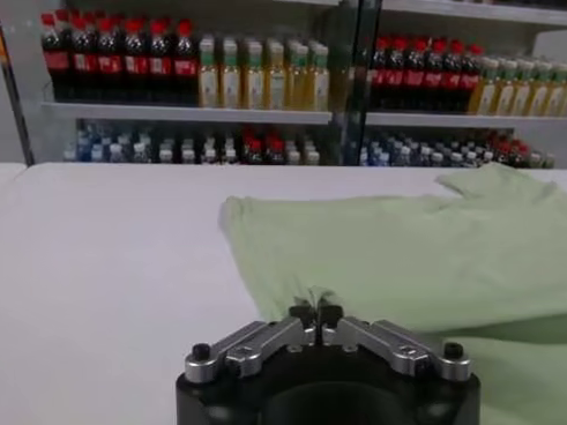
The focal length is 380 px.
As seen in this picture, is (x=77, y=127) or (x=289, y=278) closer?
(x=289, y=278)

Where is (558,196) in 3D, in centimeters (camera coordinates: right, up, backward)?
(41.4, 2.3, -56.1)

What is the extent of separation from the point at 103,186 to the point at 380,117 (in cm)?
102.0

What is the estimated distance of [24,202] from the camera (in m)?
0.450

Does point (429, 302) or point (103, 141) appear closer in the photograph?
point (429, 302)

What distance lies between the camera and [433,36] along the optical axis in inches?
61.25

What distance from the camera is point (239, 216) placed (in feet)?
1.495

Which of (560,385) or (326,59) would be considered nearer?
(560,385)

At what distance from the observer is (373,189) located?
549mm

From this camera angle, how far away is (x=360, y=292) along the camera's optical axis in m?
0.351

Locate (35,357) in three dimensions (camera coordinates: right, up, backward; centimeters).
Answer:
(-17.7, -10.3, -27.1)

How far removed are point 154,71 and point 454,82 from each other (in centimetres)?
101.0

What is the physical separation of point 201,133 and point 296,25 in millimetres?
546

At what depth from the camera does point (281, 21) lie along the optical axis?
1.443 m

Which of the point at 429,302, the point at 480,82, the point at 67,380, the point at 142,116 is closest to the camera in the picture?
the point at 67,380

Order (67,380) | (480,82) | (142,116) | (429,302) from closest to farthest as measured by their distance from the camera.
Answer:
1. (67,380)
2. (429,302)
3. (142,116)
4. (480,82)

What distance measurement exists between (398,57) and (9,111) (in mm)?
1664

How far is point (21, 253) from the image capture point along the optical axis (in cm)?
36.9

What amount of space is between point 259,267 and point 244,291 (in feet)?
0.117

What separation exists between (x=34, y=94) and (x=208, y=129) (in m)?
0.570

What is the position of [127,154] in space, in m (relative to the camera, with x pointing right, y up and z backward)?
(-0.509, 0.190, -1.256)

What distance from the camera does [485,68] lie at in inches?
53.05

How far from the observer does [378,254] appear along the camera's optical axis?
408 mm
